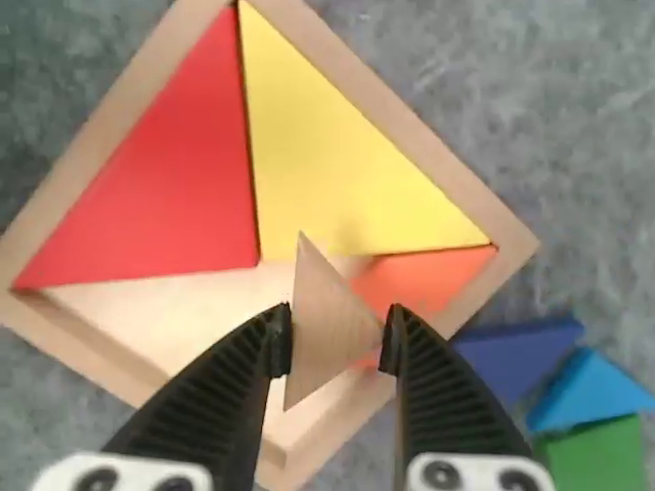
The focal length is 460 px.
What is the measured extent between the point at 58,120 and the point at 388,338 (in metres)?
0.11

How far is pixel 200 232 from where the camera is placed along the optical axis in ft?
0.44

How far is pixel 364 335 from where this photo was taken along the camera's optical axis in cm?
11.0

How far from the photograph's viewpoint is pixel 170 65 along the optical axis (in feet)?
0.40

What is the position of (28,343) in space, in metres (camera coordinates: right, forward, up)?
(-0.093, 0.147, -0.032)

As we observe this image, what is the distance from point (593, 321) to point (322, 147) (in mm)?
119

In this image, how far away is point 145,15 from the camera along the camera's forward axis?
126mm

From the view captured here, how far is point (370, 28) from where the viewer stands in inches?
5.25

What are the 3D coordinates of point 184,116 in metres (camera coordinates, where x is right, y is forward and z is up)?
(-0.037, 0.126, 0.034)

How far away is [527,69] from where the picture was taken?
142mm

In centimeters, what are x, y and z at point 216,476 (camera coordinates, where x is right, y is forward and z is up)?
(-1.7, 7.4, -3.7)

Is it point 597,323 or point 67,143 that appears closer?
point 67,143

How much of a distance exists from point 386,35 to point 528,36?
0.143ft

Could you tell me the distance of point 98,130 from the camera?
0.13m

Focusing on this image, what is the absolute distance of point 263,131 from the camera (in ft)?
0.42

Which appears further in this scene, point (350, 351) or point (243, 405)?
point (350, 351)

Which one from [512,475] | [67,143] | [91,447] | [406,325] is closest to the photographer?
[512,475]

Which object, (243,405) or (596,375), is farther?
(596,375)

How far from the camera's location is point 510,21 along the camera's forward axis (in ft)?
0.45

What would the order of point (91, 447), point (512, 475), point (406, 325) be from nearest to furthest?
point (512, 475) → point (406, 325) → point (91, 447)

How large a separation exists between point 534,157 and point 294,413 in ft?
0.39

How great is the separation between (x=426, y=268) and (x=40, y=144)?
119mm

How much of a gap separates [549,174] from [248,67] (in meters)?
0.10
